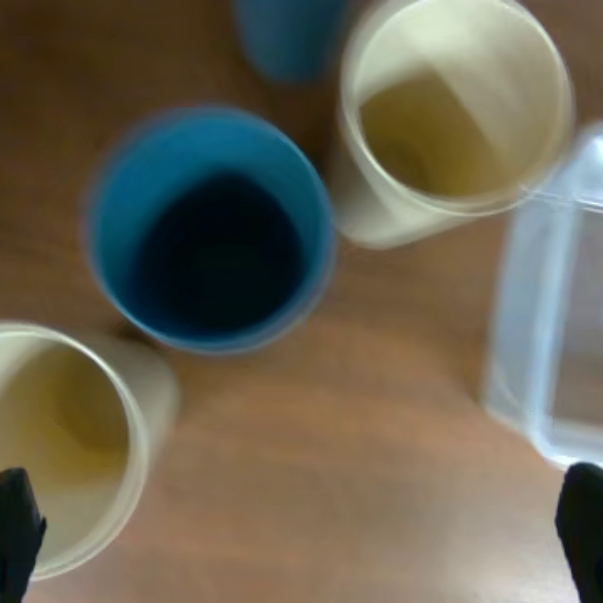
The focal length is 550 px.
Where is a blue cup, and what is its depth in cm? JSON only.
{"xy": [290, 27], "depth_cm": 37.9}
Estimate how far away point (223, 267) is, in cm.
36.6
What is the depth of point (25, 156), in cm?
36.2
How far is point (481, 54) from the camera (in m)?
0.246
